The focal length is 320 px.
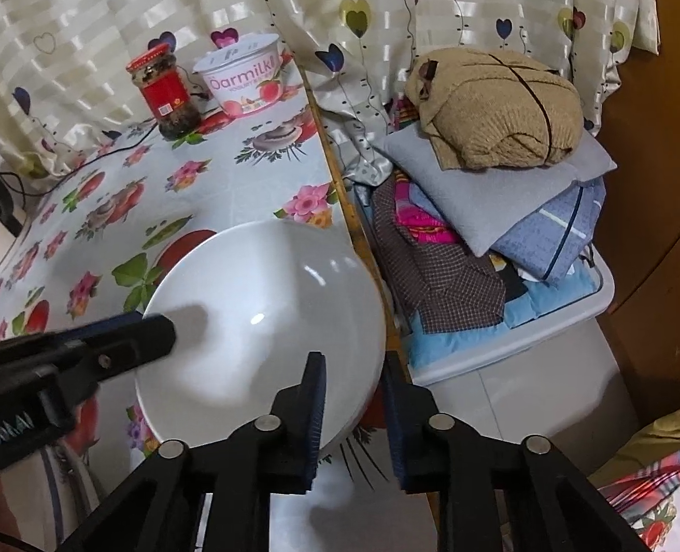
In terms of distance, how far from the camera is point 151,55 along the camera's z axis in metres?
0.267

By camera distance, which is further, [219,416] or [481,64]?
[481,64]

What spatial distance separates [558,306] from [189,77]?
737 mm

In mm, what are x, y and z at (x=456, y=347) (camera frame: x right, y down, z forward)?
(179, 110, 462)

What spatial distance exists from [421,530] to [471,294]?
400 mm

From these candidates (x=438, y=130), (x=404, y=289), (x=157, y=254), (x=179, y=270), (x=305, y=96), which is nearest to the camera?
(x=179, y=270)

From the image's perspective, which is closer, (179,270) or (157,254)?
(179,270)

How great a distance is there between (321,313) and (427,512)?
107mm

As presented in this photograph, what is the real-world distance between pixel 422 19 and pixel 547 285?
0.513 metres

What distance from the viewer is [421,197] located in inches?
19.62

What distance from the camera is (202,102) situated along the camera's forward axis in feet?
1.394

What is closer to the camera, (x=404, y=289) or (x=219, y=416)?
(x=219, y=416)

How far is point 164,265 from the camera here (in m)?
0.234

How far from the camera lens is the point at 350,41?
42.4 cm

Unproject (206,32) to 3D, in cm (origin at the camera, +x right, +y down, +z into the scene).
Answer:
(-21.5, -38.5, 36.3)

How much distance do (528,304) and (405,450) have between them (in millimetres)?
498

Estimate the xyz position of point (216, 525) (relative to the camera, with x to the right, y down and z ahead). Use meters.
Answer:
(-0.024, 0.048, 0.044)

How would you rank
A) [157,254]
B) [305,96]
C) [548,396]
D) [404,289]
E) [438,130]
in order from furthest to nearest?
[548,396]
[404,289]
[438,130]
[305,96]
[157,254]

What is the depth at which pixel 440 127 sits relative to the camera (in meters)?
0.410

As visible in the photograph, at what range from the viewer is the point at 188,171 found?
31.0 centimetres

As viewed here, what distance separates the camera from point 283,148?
292 millimetres

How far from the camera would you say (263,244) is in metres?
0.146

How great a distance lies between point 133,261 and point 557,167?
0.574 metres
